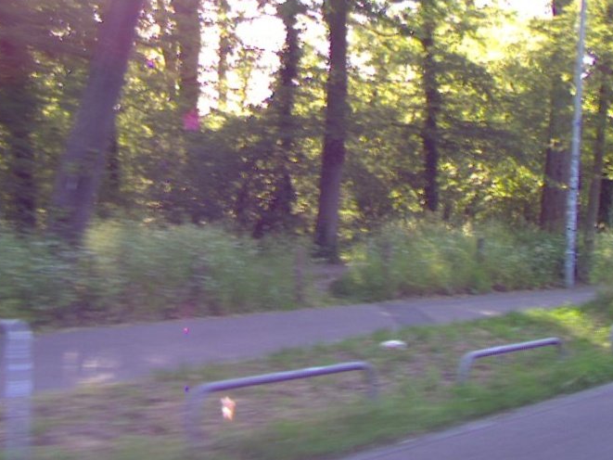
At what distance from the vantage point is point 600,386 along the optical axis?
9.15m

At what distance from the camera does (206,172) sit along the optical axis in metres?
20.0

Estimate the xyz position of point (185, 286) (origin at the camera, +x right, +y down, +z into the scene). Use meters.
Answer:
(-1.60, 0.71, 12.01)

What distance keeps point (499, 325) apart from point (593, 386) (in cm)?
269

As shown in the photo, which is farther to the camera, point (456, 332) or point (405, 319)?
point (405, 319)

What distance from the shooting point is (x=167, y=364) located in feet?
27.0

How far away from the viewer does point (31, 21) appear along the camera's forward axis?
47.9ft

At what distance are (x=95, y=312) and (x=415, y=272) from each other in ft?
21.7

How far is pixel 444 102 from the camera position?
2669cm

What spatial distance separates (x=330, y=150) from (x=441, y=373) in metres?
13.3

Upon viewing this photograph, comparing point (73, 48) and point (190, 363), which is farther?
point (73, 48)

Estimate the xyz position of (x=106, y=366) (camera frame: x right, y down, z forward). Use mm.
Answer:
(-1867, 1229, 8401)

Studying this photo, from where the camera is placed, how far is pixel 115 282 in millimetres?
11220

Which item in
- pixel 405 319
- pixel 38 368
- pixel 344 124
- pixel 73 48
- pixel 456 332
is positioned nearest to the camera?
pixel 38 368

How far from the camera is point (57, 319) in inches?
407

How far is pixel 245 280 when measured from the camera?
12.9m

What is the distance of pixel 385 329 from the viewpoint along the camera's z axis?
1100 centimetres

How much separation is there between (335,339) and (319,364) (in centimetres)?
133

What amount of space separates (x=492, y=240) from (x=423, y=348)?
790 centimetres

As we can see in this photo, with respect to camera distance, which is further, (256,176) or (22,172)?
(256,176)

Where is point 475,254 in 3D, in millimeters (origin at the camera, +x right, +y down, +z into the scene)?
(3014, 437, 17548)

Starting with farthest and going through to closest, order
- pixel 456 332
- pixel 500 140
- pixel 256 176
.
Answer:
1. pixel 500 140
2. pixel 256 176
3. pixel 456 332

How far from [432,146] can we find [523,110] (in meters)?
5.16
